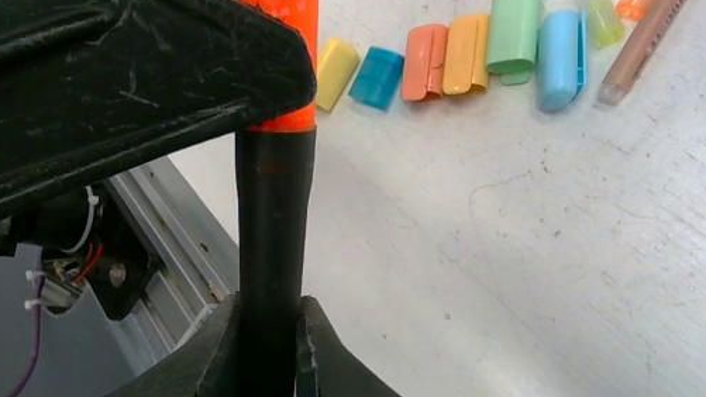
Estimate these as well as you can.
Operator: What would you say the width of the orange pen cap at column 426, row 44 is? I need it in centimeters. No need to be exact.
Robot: Around 2 centimeters, I'd say.
